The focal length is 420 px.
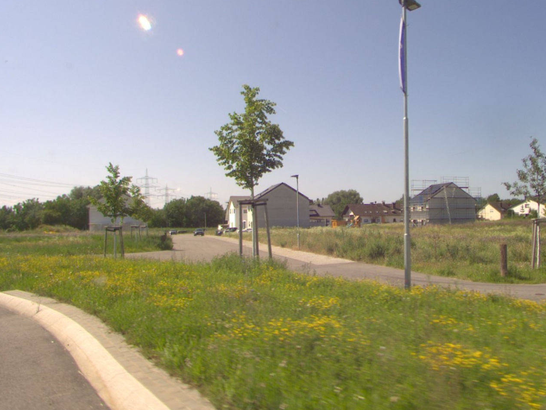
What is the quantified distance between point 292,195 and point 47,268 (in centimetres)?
6711

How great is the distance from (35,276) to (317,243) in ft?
67.6

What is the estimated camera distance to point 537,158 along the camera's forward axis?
44.4ft

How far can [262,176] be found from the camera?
10627mm

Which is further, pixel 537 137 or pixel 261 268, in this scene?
pixel 537 137

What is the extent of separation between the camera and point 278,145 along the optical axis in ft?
33.0

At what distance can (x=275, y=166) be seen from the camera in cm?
1043

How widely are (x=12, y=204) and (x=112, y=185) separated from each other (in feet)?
79.8

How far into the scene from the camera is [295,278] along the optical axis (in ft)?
27.3

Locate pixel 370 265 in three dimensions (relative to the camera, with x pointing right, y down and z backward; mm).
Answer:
(4226, 2479, -17826)

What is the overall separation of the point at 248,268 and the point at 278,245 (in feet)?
79.7

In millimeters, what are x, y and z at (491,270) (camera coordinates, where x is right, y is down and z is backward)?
(6778, 1951, -12519)

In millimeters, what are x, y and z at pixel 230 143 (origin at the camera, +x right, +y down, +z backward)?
(-1027, -1448, -10651)

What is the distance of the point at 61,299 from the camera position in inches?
308

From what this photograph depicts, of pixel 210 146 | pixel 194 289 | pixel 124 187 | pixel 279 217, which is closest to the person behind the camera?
pixel 194 289

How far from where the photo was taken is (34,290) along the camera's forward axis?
8689 millimetres

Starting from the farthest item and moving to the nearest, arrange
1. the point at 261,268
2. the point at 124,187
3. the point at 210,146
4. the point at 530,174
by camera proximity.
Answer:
the point at 124,187, the point at 530,174, the point at 210,146, the point at 261,268

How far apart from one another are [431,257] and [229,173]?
11.5 metres

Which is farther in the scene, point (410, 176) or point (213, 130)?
point (213, 130)

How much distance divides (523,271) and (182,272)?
10.6 meters

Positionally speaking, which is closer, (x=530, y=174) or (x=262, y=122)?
(x=262, y=122)

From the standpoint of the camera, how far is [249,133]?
10.6 m

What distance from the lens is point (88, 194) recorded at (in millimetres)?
18114
